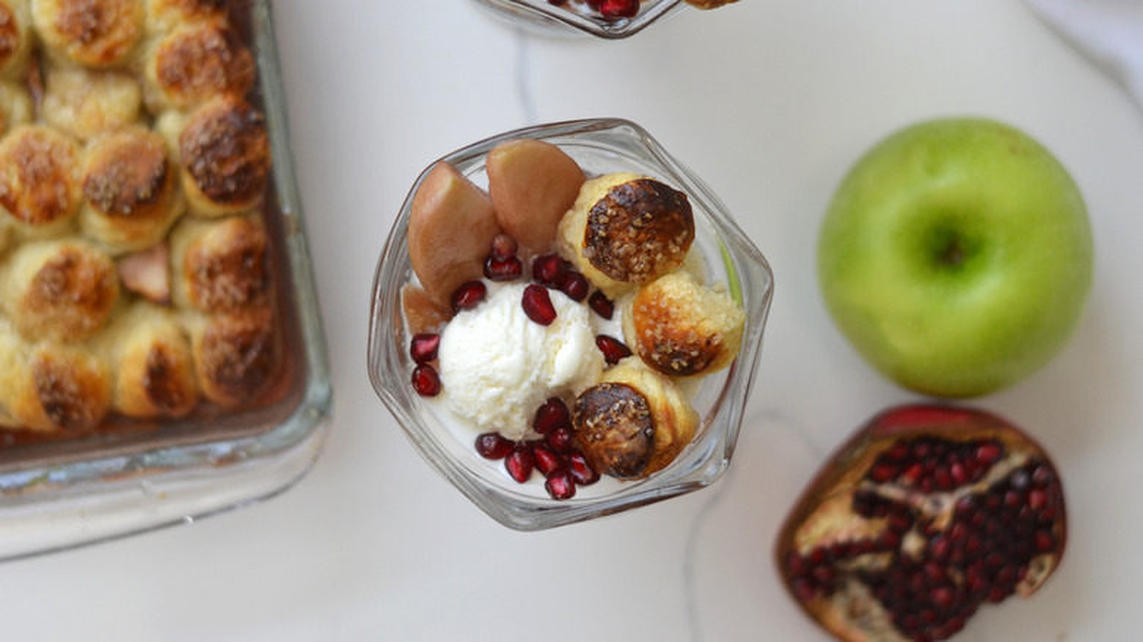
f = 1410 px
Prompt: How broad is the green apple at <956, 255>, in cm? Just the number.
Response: 8.0

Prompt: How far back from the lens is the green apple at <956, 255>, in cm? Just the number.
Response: 42.0

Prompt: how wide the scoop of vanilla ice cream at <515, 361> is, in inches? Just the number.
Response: 1.7

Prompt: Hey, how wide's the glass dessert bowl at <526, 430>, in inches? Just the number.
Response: 4.3

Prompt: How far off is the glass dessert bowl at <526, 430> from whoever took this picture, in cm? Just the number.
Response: 39.1

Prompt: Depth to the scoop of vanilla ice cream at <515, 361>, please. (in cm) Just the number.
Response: 37.5

